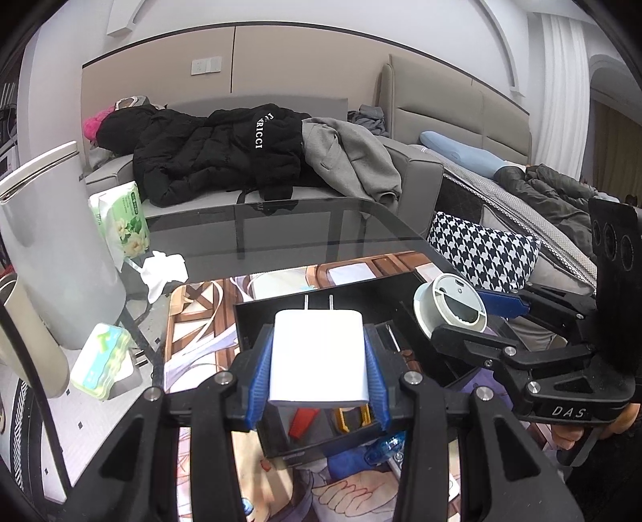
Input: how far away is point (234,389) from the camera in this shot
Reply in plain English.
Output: I'd say 7.3 centimeters.
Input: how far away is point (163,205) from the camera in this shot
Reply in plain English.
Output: Roughly 67.5 centimeters from the viewpoint.
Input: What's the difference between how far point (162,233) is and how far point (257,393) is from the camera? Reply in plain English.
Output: About 32.7 centimeters.
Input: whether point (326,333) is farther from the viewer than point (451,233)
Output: No
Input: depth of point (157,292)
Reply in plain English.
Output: Depth: 27.5 centimeters.
